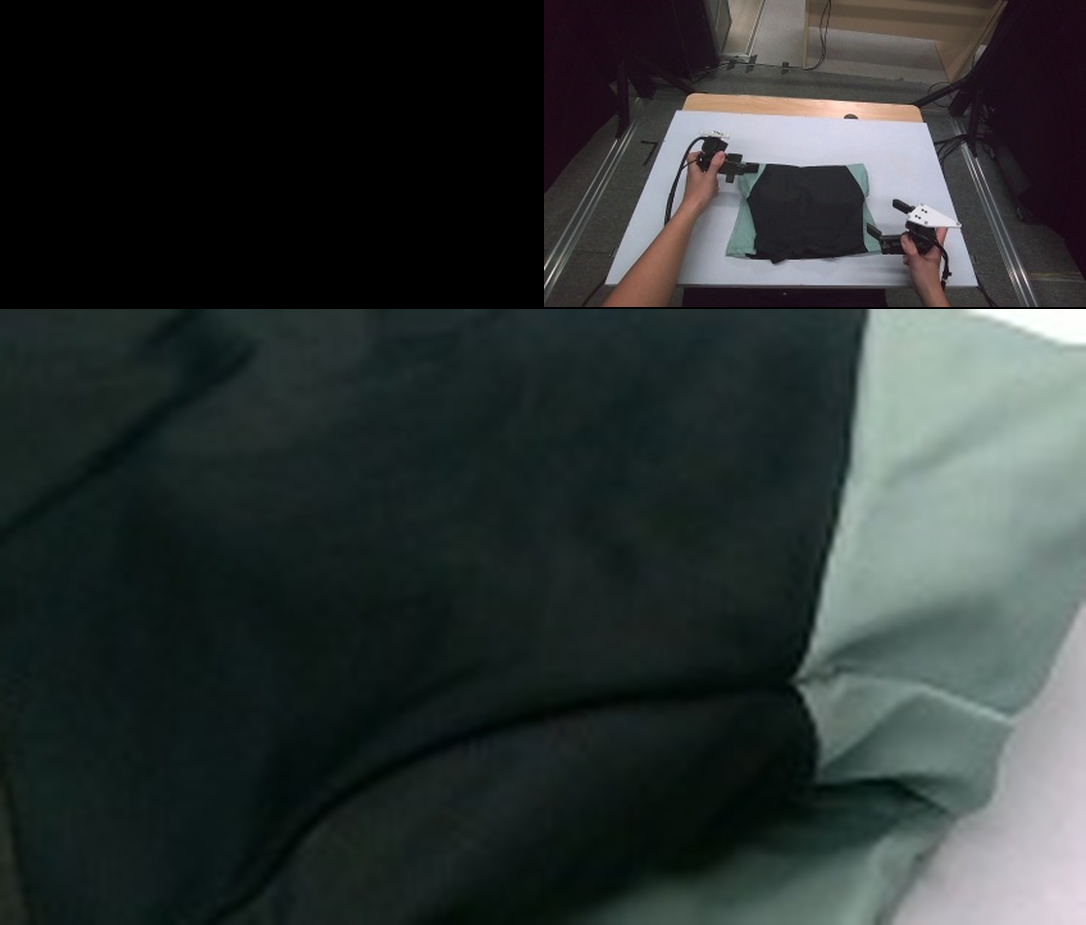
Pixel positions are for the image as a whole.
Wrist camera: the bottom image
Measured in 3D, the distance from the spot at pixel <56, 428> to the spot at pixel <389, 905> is 146 mm.
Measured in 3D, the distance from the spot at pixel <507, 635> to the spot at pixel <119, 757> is 68 mm.
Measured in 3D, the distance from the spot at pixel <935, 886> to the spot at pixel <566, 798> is 63 mm.
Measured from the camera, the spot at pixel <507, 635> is 177 mm away.
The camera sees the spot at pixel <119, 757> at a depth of 198 mm.
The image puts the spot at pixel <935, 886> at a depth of 183 mm.
